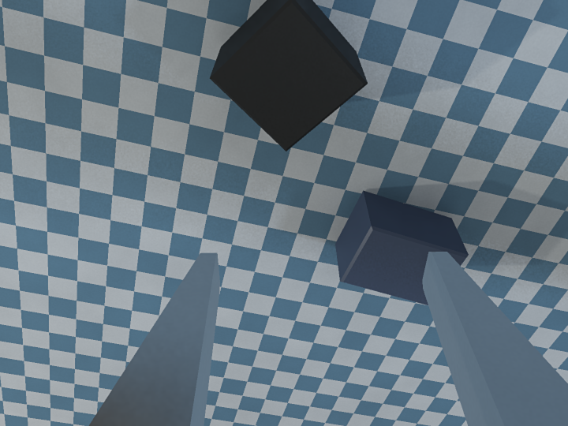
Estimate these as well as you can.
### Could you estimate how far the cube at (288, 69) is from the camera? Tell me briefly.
6.5 in, roughly.

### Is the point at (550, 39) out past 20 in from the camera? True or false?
False.

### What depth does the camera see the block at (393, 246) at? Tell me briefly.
Approximately 8.5 in.

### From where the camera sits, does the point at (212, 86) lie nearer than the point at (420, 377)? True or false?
True.

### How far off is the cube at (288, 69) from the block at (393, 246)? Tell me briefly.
3.6 in or so.

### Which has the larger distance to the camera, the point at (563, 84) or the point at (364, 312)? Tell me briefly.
Looks like the point at (364, 312).

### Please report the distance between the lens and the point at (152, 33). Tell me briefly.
Roughly 7.7 in.

